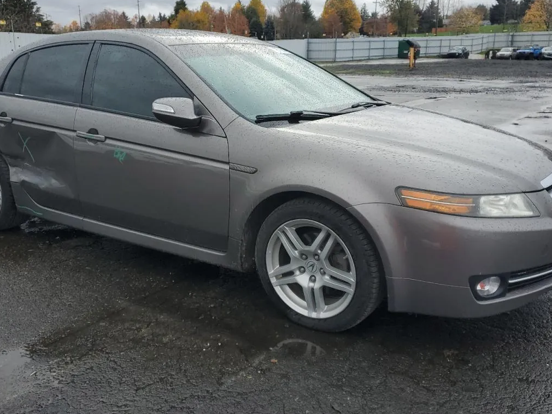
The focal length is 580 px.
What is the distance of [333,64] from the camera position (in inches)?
1921

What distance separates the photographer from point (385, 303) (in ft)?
12.0

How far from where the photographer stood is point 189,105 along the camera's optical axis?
3.38 metres

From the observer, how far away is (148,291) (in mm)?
3807

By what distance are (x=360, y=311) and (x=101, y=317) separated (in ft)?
5.07

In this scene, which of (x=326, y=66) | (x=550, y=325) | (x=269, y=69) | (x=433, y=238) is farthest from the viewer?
(x=326, y=66)

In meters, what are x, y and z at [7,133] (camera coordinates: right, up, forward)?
(-2.11, 0.58, 4.44)

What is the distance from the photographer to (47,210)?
4372 millimetres

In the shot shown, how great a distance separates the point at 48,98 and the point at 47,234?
129cm

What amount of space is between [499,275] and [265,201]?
1277mm

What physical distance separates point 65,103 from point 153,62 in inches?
32.2

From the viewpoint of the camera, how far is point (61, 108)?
13.4ft

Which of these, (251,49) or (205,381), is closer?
(205,381)

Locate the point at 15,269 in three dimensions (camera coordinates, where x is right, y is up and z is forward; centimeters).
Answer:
(-191, -46, 419)

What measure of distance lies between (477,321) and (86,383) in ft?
7.11

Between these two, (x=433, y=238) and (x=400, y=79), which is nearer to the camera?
(x=433, y=238)

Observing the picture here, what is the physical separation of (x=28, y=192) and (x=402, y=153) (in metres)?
2.96

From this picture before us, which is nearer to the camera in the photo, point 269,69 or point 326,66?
point 269,69

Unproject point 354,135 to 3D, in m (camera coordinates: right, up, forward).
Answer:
(0.44, 0.40, 3.23)

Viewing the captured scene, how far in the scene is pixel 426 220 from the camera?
2.81m

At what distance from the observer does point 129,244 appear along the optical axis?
4711mm

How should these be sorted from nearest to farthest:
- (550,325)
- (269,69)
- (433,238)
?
(433,238) < (550,325) < (269,69)

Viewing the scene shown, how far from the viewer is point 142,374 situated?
9.39ft
